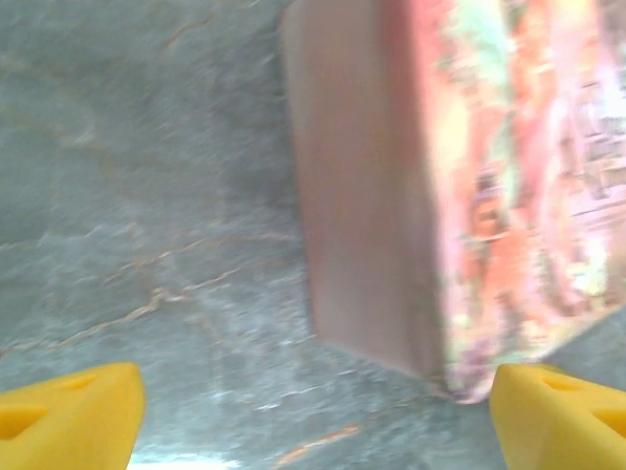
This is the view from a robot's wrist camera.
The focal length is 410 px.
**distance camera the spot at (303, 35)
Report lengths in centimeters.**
The depth is 18.4 centimeters.

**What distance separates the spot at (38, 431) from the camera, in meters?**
Roughly 0.063 meters.

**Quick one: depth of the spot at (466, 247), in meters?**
I'd estimate 0.146 meters.

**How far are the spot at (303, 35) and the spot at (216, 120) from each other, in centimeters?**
Just about 5.5 centimeters.

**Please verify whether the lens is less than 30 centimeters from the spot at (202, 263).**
Yes

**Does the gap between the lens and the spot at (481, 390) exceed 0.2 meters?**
No

